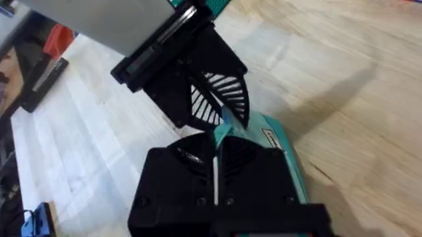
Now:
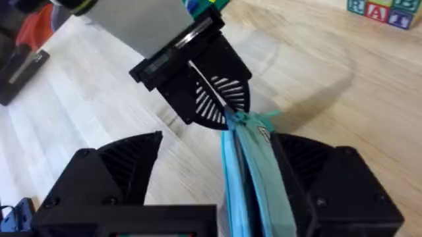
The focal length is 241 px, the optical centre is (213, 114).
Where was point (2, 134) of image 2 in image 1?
[27, 140]
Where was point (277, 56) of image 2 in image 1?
[286, 48]
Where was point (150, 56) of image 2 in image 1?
[130, 54]
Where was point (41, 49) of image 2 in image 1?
[62, 56]
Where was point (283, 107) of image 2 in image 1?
[293, 106]
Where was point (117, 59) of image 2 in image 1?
hidden
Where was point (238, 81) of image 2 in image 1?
[235, 78]
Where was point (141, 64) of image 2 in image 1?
[121, 63]
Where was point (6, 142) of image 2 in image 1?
[30, 147]
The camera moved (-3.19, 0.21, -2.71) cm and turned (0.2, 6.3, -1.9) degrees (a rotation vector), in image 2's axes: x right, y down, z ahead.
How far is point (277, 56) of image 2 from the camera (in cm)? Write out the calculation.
Match in image 1: (286, 48)
Lens distortion: small
Corrected for the turn = (286, 48) rotated by (-0.2, -6.3, 1.9) degrees = (260, 53)
Disparity in x = 260 - 277 = -17 px
Pixels from centre = 260 - 213 = 47 px
Depth = (focal length * move right - pixels from centre * move ahead) / disparity = (241 * (-3.19) - 47 * (-2.71)) / (-17) = (-768.79 - (-127.37)) / (-17) = -641.42 / (-17) = 37.7 cm
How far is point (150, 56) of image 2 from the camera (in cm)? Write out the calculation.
Match in image 1: (130, 54)
Lens distortion: small
Corrected for the turn = (130, 54) rotated by (-0.2, -6.3, 1.9) degrees = (101, 49)
Disparity in x = 101 - 150 = -49 px
Pixels from centre = 101 - 213 = -112 px
Depth = (focal length * move right - pixels from centre * move ahead) / disparity = (241 * (-3.19) - (-112) * (-2.71)) / (-49) = (-768.79 - 303.52) / (-49) = -1072.31 / (-49) = 21.9 cm
